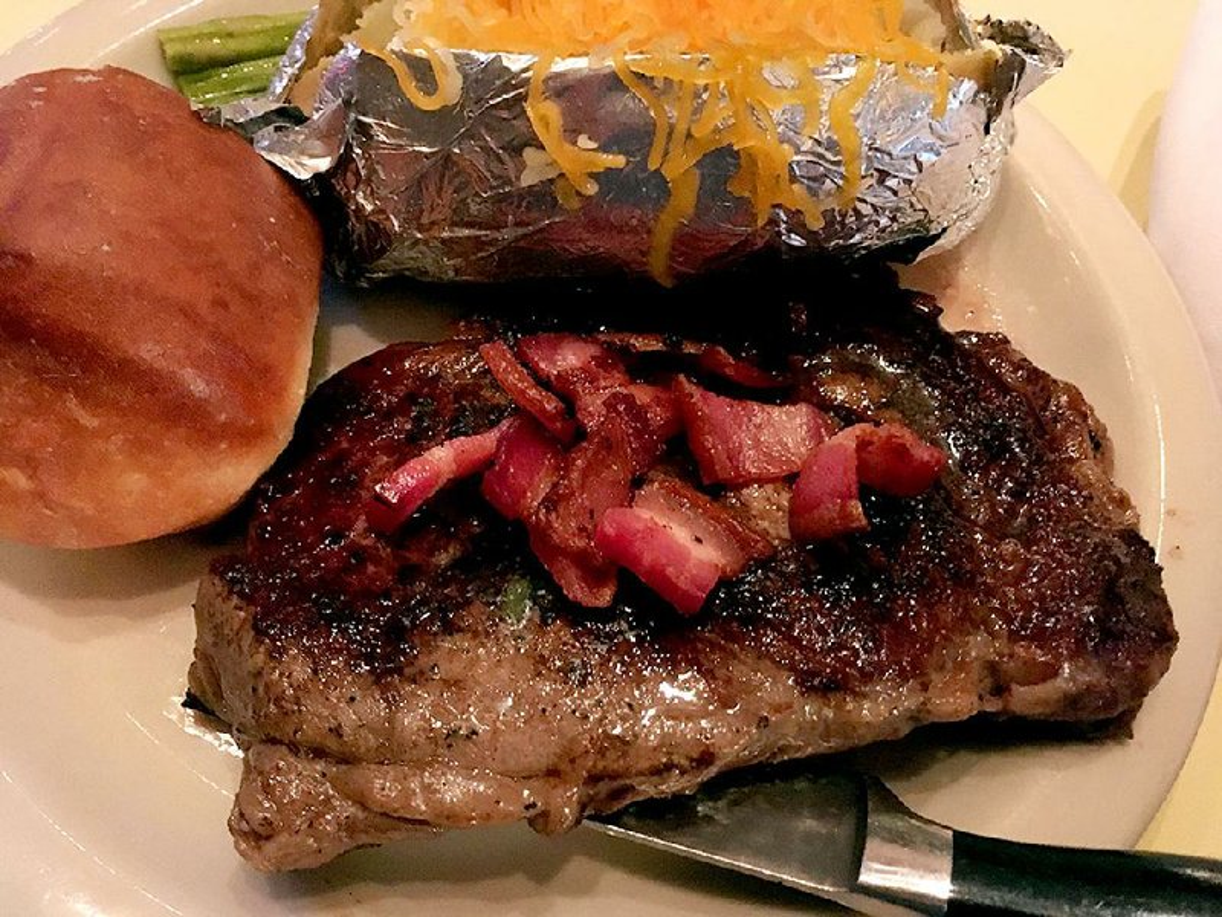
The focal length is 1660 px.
Which is closer: the bacon strip at pixel 584,515, the asparagus spear at pixel 228,42?
=> The bacon strip.
Which is closer: the aluminum foil wrapper, the grilled steak?
=> The grilled steak.
How wide is the asparagus spear at pixel 228,42 where the fingers would close on it?
=> 1.0cm.
width of the bacon strip at pixel 584,515?
=> 1.6cm.
The grilled steak: how long?
=> 17.1cm.
